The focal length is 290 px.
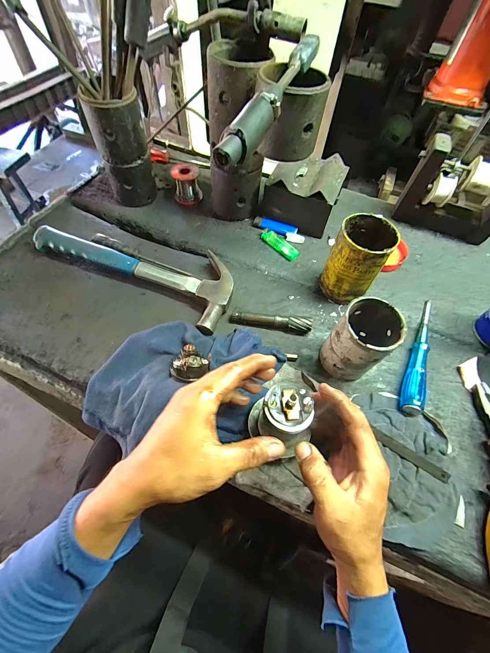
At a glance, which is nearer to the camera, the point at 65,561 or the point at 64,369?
the point at 65,561

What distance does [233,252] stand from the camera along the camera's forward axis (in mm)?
517

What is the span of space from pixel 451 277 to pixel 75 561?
2.061 feet

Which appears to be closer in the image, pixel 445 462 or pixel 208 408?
pixel 208 408

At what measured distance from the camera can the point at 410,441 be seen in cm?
35.4

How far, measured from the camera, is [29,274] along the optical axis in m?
0.483

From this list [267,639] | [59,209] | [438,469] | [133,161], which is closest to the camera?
[438,469]

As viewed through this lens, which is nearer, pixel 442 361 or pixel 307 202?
pixel 442 361

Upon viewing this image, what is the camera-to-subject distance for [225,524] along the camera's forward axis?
2.417 feet

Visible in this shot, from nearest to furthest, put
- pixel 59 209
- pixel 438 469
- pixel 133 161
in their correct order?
pixel 438 469 → pixel 133 161 → pixel 59 209

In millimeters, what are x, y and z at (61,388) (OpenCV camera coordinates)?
(-252, 85, 404)

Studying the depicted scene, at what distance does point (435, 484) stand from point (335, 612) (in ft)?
0.544

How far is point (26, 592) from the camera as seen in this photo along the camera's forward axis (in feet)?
0.766

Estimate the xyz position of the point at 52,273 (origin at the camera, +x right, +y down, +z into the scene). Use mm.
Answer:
(-318, -88, 486)

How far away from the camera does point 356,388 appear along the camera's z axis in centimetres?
39.7

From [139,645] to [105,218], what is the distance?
655 mm

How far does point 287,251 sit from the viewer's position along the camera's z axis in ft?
1.655

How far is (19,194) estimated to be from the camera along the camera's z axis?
6.866ft

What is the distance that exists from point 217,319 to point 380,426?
255 mm

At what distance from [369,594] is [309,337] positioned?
28.0 cm

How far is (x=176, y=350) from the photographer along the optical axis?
403 mm

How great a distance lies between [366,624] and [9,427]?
1.385 meters

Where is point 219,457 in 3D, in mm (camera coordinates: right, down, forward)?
(-21, 107, 240)
